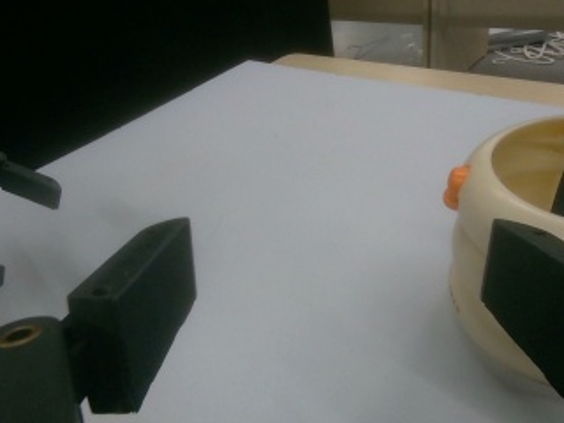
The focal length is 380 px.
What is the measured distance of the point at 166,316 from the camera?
8.2 centimetres

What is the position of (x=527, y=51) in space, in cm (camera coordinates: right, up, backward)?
(132.8, 86.3, -198.5)

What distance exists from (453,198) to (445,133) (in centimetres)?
21.6

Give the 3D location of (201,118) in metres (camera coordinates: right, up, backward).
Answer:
(-0.104, 0.121, -0.506)

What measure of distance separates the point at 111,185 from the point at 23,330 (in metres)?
0.389

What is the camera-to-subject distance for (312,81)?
1.714 feet

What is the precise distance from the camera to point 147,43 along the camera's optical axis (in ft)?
3.214

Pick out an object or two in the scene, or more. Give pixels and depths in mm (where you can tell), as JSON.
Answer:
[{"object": "small orange knob", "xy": [457, 185], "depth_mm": 171}, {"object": "pot", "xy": [482, 258]}]

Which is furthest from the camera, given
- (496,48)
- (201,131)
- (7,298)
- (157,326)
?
(496,48)

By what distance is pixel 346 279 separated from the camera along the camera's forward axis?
0.846ft

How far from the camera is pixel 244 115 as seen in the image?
486mm

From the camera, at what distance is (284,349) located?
229 millimetres

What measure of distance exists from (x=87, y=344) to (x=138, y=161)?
416 millimetres

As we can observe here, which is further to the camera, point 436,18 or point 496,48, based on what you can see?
point 496,48

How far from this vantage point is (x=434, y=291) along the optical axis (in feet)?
0.771

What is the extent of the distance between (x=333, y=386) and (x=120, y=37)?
3.223ft

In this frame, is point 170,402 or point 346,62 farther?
point 346,62

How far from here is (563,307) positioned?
0.233ft
